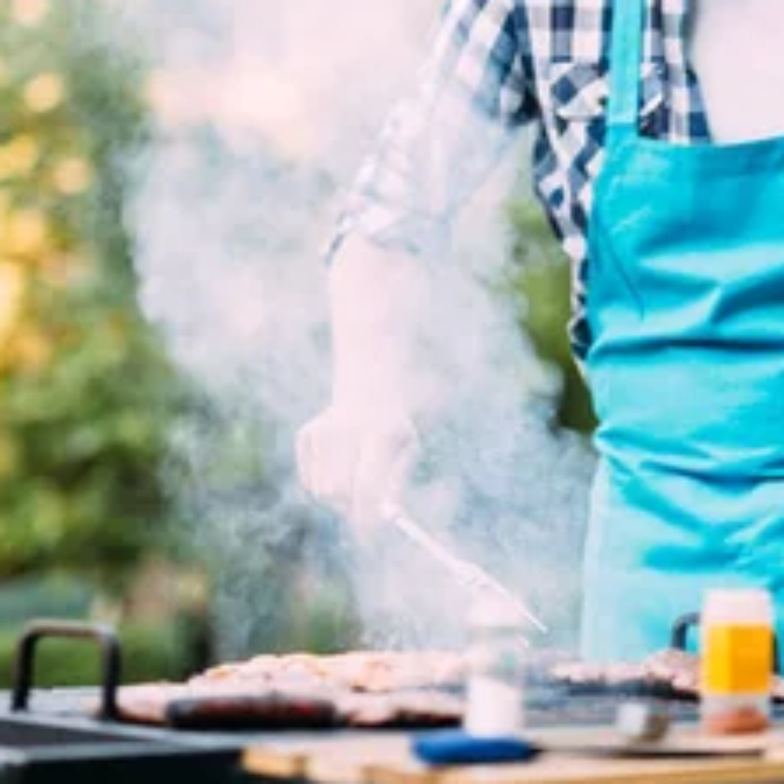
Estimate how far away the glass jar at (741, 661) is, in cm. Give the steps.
Opposite edges: (736, 587), (736, 734)
True size: about 12.4 cm
Size in the image = 734 - 587 = 147 px
Focal length: about 2390 px
Distance from the camera = focal length * true size / size in the image = 2390 * 12.4 / 147 = 201.6 cm
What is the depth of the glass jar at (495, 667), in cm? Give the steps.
Opposite edges: (499, 598), (493, 735)
True size: about 11.1 cm
Size in the image = sqrt((499 - 493)^2 + (735 - 598)^2) = 137 px
Distance from the camera = focal length * true size / size in the image = 2390 * 11.1 / 137 = 193.6 cm
